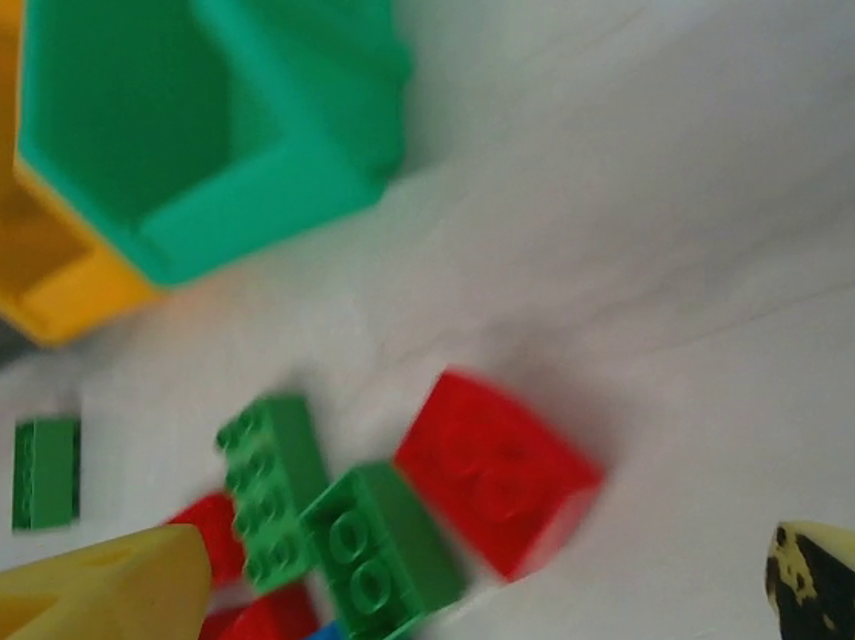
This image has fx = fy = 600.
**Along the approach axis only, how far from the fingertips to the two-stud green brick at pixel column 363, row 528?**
6.6 centimeters

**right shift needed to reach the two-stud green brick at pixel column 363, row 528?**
no

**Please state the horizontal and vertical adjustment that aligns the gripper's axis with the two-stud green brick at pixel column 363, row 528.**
left: 3.5 centimeters; down: 6.0 centimeters

